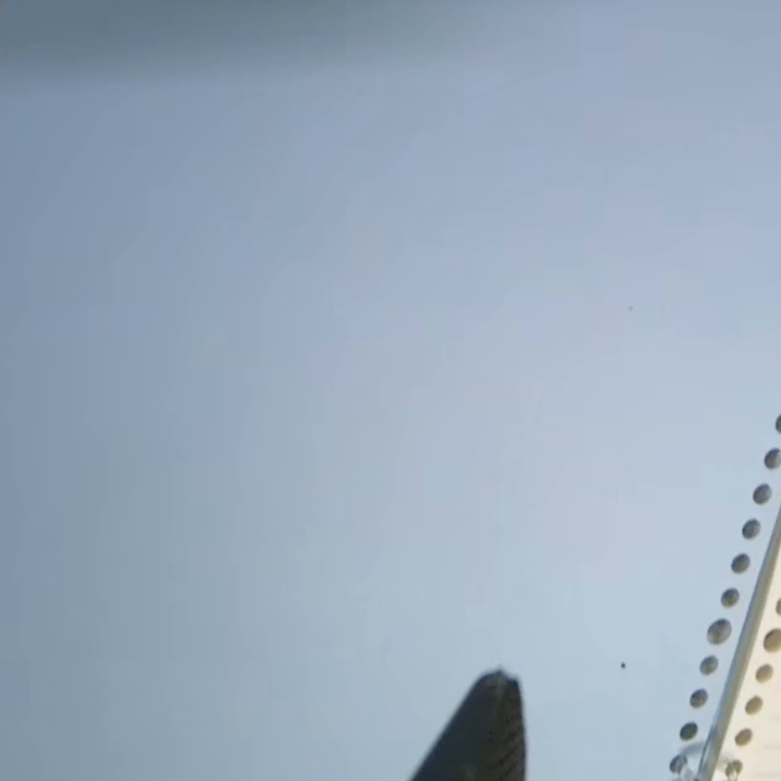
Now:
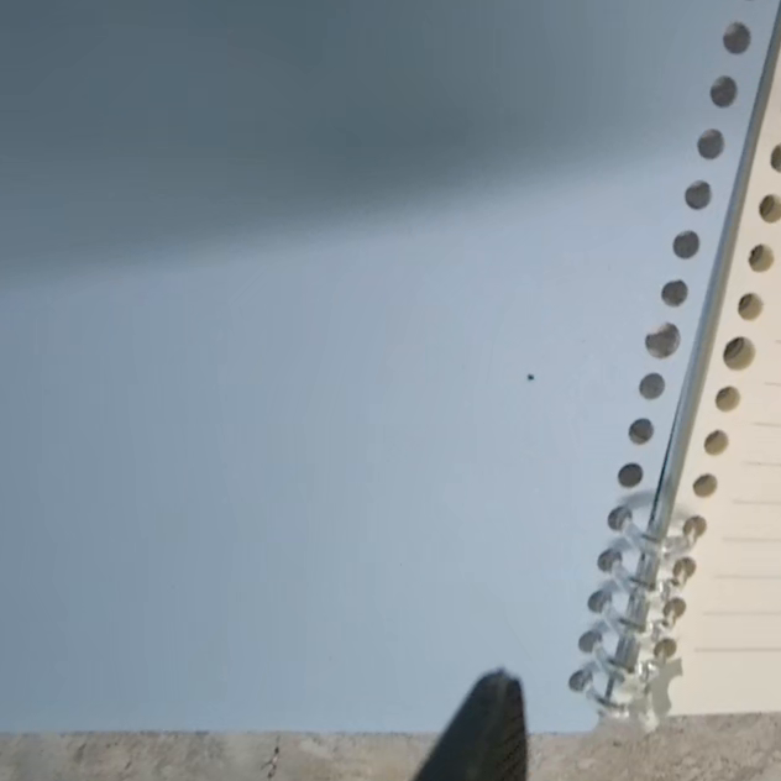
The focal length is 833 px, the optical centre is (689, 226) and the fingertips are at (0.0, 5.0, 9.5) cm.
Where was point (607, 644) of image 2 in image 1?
out of view
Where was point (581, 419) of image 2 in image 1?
[655, 694]
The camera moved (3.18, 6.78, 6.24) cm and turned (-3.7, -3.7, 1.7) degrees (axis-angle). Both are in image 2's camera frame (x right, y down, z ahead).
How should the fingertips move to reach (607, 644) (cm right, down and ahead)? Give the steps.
Same point in image 1: out of view, so can't triangulate
Depth by eye ≈ 19.1 cm
Right of the camera ≈ -1.9 cm
Down from the camera ≈ 9.0 cm
Offset = (right, down, depth) - fingertips = (-1.9, 9.0, 19.1) - (0.0, 5.0, 9.5) = (-1.9, 4.0, 9.6) cm
If I closed now, would that point be between the fingertips? no
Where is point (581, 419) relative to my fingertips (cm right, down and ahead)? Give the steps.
Same point in image 1: (655, 694)
Lens distortion: small, but non-square pixels can throw off triangulation
Depth by eye ≈ 17.2 cm
Right of the camera ≈ -2.2 cm
Down from the camera ≈ 3.7 cm
Offset = (right, down, depth) - fingertips = (-2.2, 3.7, 17.2) - (0.0, 5.0, 9.5) = (-2.2, -1.3, 7.7) cm
If I closed now, would that point be between the fingertips? no
